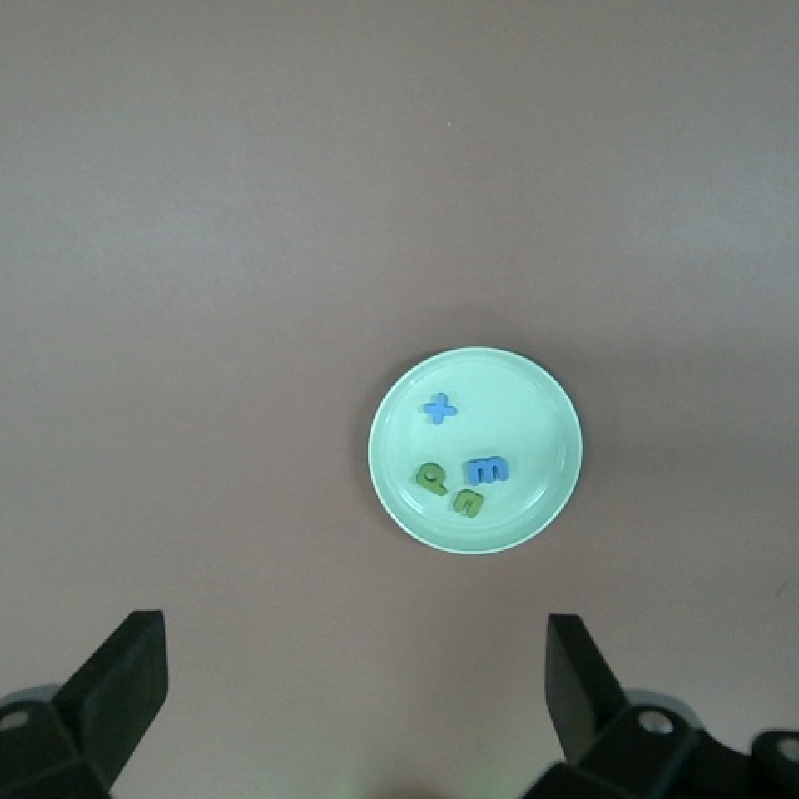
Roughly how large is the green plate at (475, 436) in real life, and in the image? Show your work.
True span ≈ 19.9 cm
Edges: (368, 451), (581, 451)
Span in pixels = 581 - 368 = 213 px
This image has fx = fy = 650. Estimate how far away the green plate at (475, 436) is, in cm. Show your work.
Depth = focal length · true span / span in pixels = 650 · 19.9 / 213 = 60.7 cm
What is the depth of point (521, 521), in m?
0.63
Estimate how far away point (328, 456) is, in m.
0.63
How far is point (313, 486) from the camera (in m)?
0.64
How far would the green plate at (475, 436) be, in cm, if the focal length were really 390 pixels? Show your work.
Depth = focal length · true span / span in pixels = 390 · 19.9 / 213 = 36.4 cm
